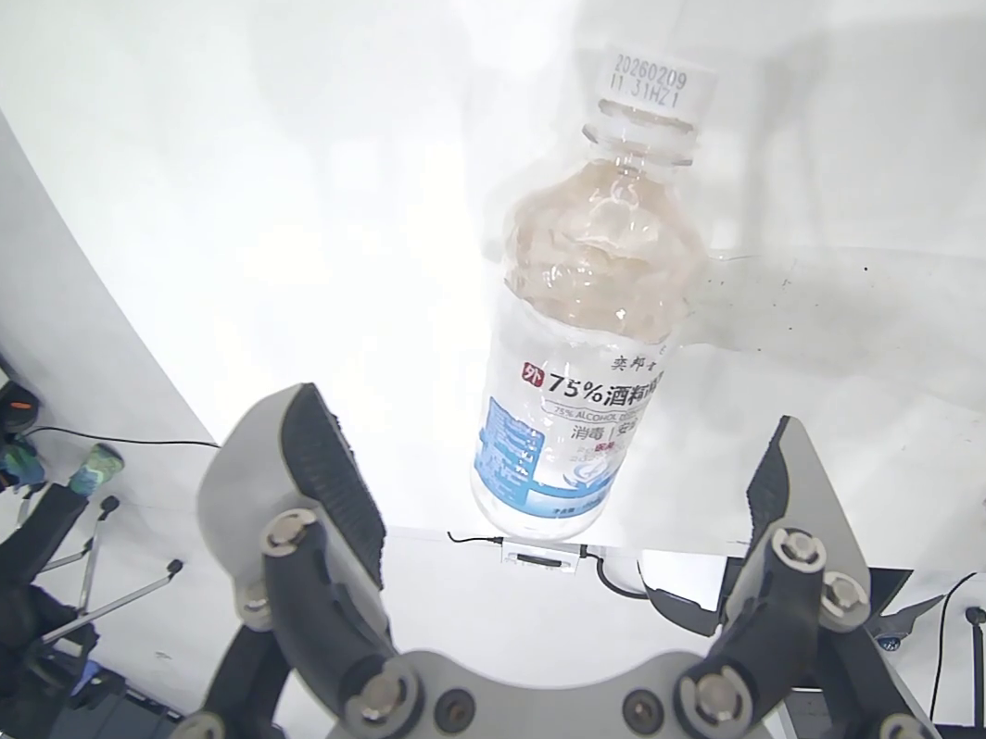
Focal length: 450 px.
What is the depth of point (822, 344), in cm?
18.6
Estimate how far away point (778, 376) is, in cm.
20.0
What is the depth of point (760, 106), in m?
0.134
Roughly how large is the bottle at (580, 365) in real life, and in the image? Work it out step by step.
True span ~ 16.5 cm
Endpoints: (543, 540), (648, 56)
Span in the image = sqrt((648 - 543)**2 + (540 - 56)**2) = 495 px
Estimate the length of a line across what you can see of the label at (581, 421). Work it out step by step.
True span ~ 5.5 cm
Endpoints: (487, 392), (632, 437)
Span in the image = sqrt((632 - 487)**2 + (437 - 392)**2) = 152 px
